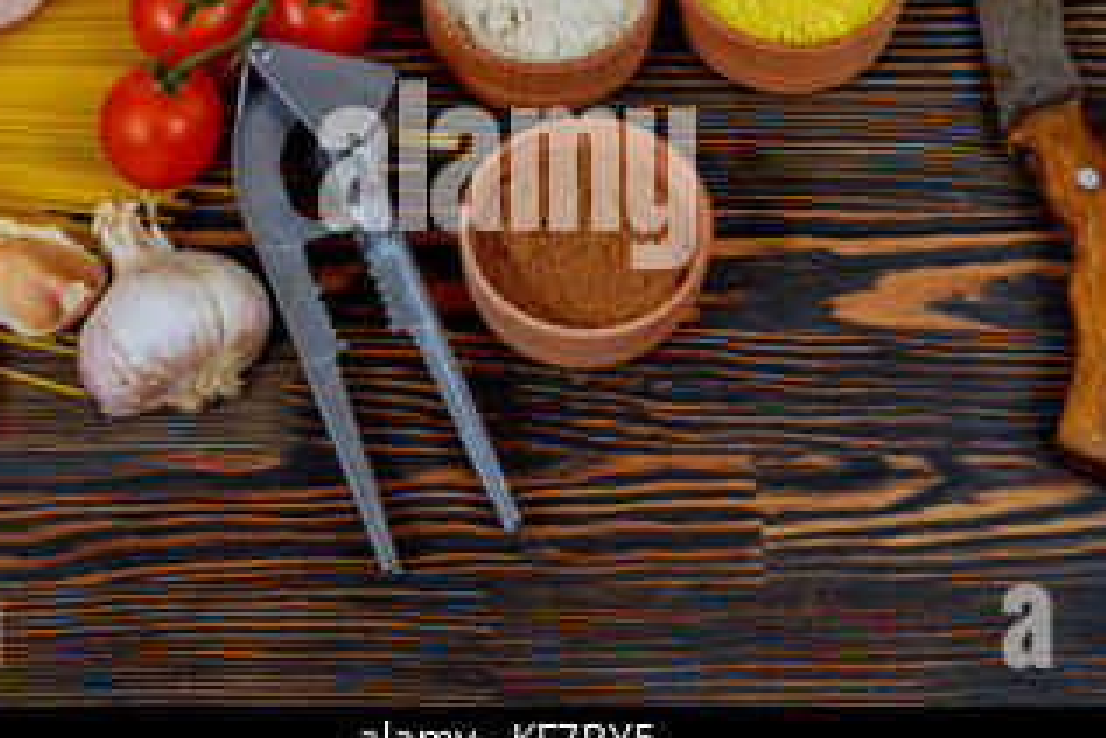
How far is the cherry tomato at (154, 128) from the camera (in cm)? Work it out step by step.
Edges: (98, 128), (224, 128)
True size ≈ 4.0 cm
Size in the image = 224 - 98 = 126 px
Focal length ≈ 2040 px
Distance = focal length · true size / size in the image = 2040 · 4.0 / 126 = 64.8 cm
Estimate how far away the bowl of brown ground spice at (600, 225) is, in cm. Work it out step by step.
Edges: (588, 111), (588, 370)
True size ≈ 7.9 cm
Size in the image = 370 - 111 = 259 px
Distance = focal length · true size / size in the image = 2040 · 7.9 / 259 = 62.2 cm
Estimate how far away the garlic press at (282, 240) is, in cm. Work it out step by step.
Edges: (251, 44), (400, 569)
True size ≈ 16.8 cm
Size in the image = √((400 - 251)² + (569 - 44)²) = 546 px
Distance = focal length · true size / size in the image = 2040 · 16.8 / 546 = 62.8 cm
